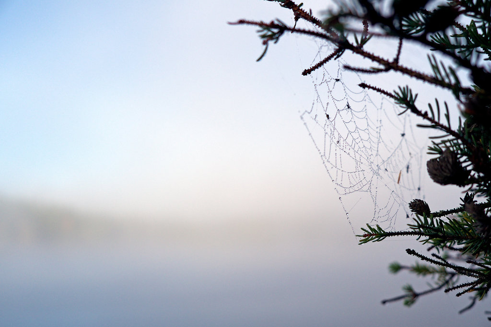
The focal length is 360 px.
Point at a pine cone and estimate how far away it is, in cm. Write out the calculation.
Pixel: (447, 169)
Endpoints: (426, 161), (468, 178)
Span in the image = sqrt((468 - 426)^2 + (178 - 161)^2) = 45 px
Physical span ≈ 2.6 cm
Distance = focal length * physical span / span in the image = 360 * 2.6 / 45 = 20.8 cm
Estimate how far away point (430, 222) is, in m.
0.253
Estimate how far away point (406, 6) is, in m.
0.156
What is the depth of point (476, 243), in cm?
24.2
